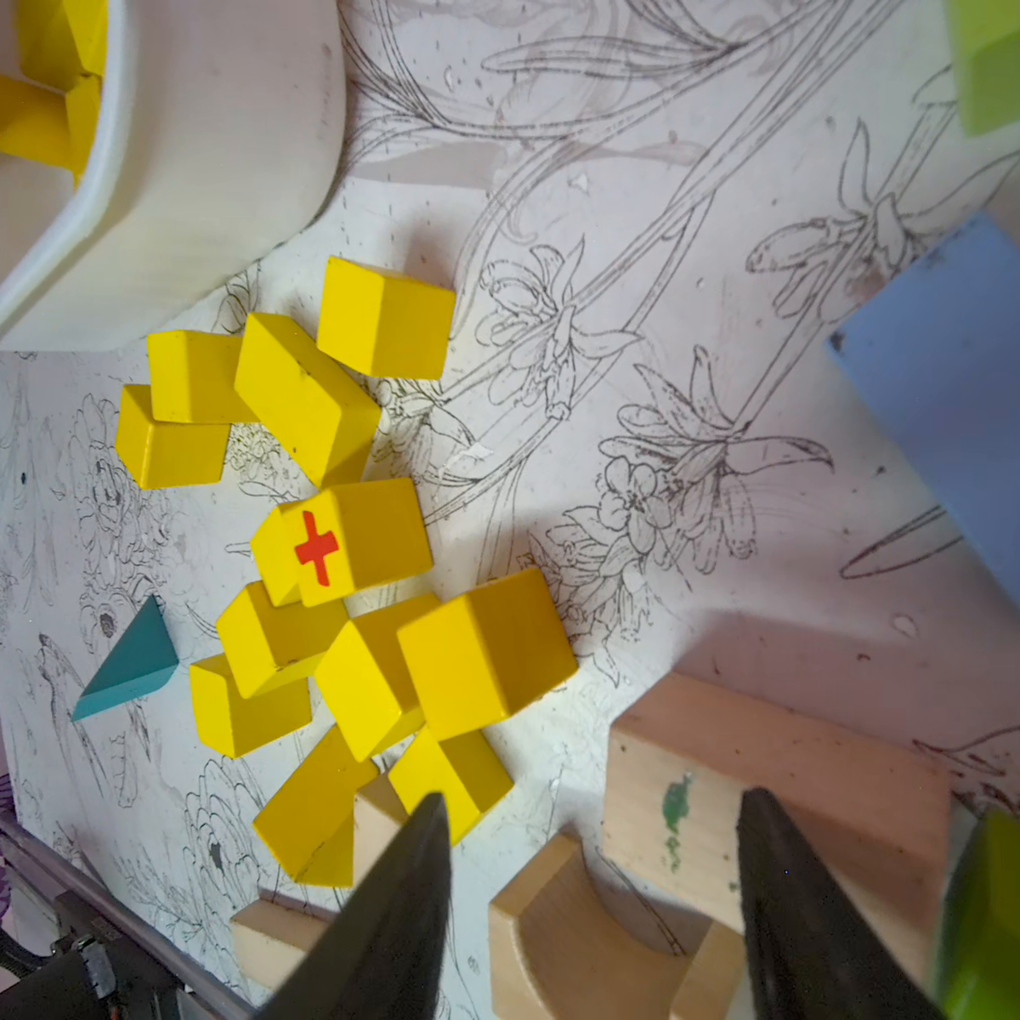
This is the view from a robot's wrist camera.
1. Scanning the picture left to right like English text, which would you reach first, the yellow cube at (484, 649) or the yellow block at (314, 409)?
The yellow block
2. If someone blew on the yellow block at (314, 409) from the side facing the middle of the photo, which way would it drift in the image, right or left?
Left
